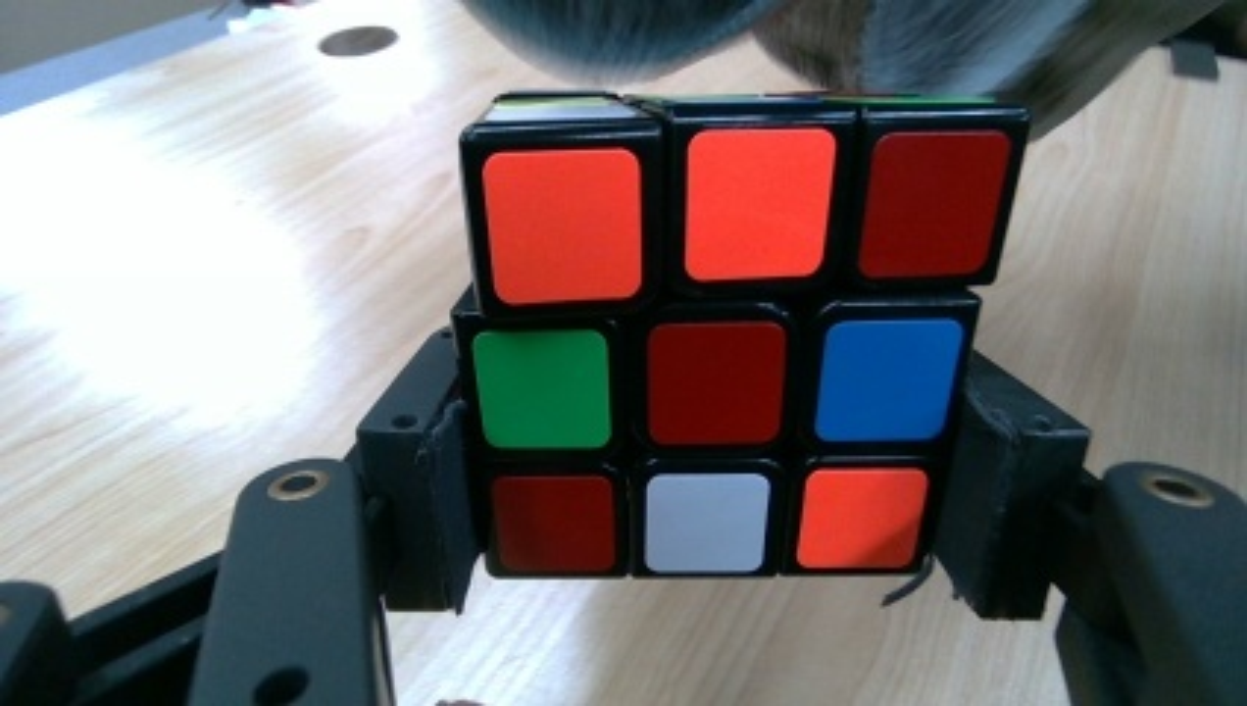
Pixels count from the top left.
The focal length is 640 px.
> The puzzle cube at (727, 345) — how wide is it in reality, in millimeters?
61
